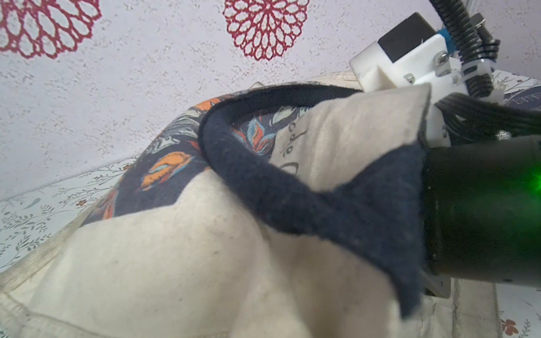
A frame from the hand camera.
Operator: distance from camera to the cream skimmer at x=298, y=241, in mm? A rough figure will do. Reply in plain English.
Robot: I can't tell, because I don't see any cream skimmer.
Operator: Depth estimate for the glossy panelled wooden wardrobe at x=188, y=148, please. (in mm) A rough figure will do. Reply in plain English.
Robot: The camera can't see the glossy panelled wooden wardrobe from here.
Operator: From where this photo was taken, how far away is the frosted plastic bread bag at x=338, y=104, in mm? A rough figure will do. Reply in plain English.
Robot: I don't see a frosted plastic bread bag.
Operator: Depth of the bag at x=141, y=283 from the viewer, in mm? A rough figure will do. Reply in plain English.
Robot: In camera coordinates, the bag at x=141, y=283 has a depth of 101 millimeters.
